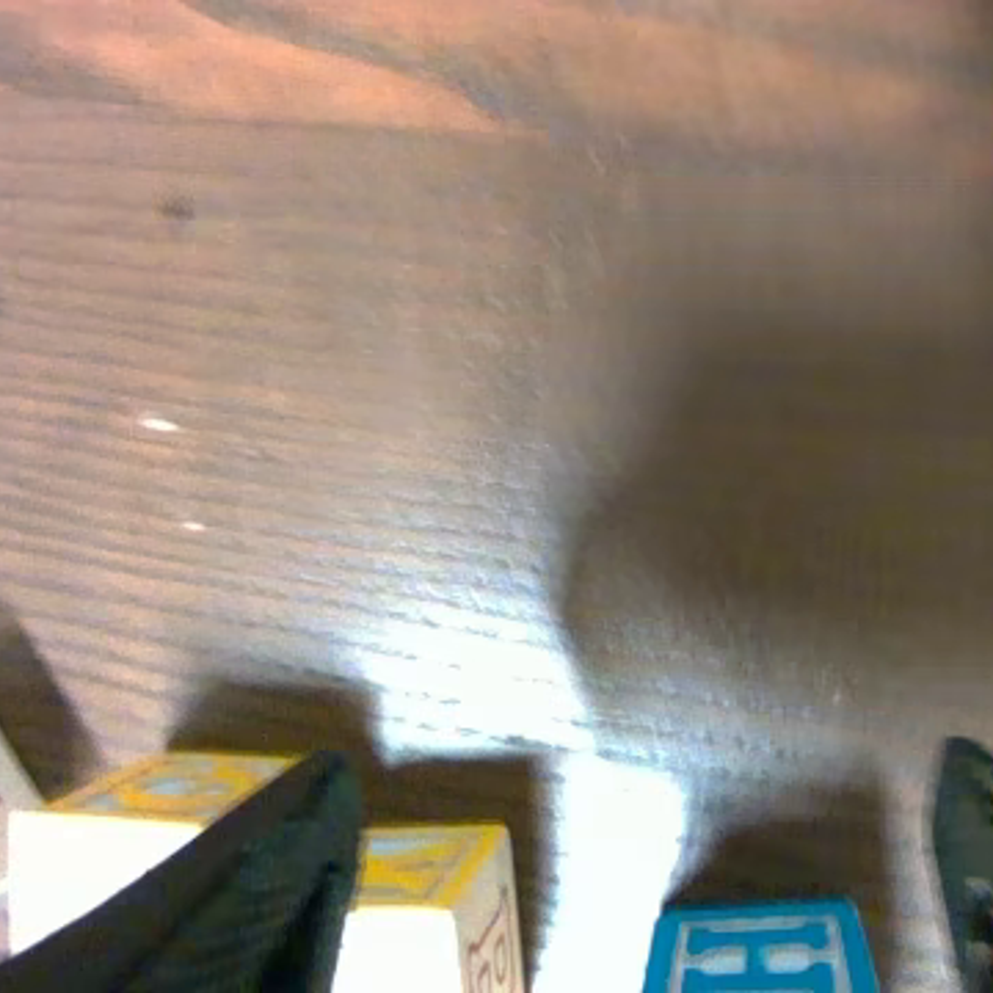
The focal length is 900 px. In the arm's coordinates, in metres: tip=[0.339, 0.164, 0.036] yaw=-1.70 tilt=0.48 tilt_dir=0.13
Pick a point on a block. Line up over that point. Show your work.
Block: at (743, 947)
Where the gripper would land: (665, 733)
Offset right in the image ≈ 0.013 m
Offset up in the image ≈ -0.027 m
Image right, in the arm's axes = (cos(yaw), sin(yaw)) = (cos(-1.70), sin(-1.70)) = (-0.129, -0.992)
Image up, in the arm's axes = (-sin(yaw), cos(yaw)) = (0.992, -0.129)
Move = offset right × image right + offset up × image up = 0.013 × (-0.129, -0.992) + (-0.027) × (0.992, -0.129) = (-0.028, -0.009) m
Target = tip + move = (0.339, 0.164) + (-0.028, -0.009) = (0.311, 0.155) m
Distance to move = √((-0.028)² + (-0.009)²) = 0.029 m
Lined up before moving (within 0.02 m)? 0.029 ≥ 0.02, so no
